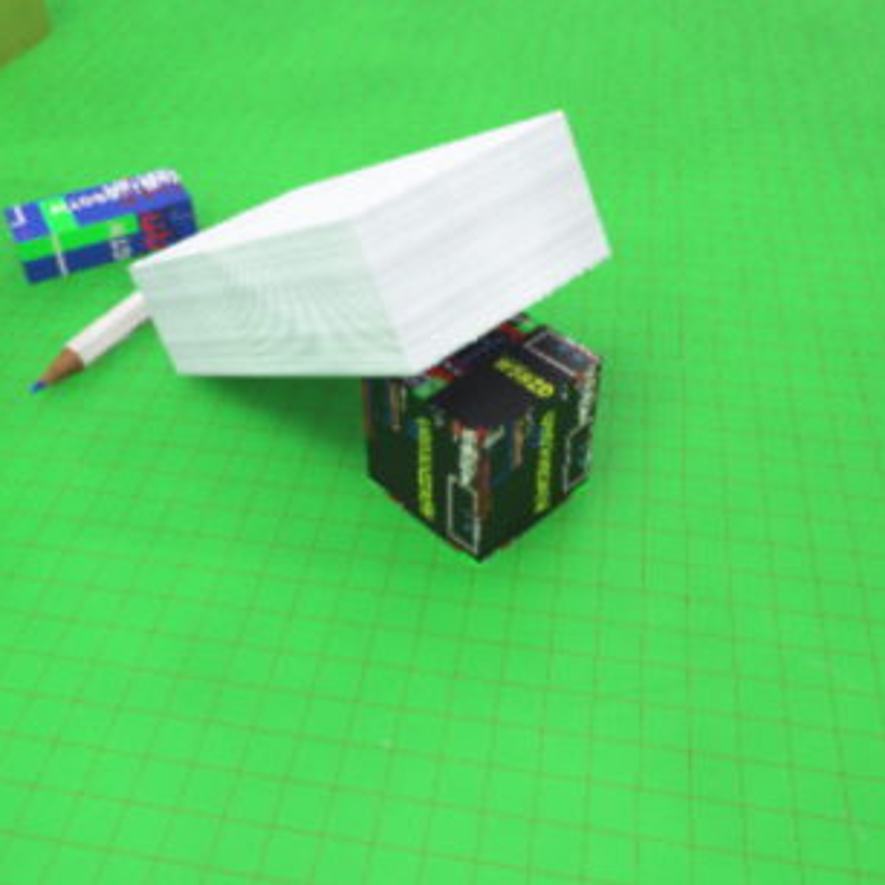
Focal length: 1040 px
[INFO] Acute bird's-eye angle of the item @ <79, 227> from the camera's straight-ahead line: 62°
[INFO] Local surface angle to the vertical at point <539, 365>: 90°
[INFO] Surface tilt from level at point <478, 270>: 59°
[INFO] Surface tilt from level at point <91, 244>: 90°
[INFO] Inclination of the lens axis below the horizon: 43°
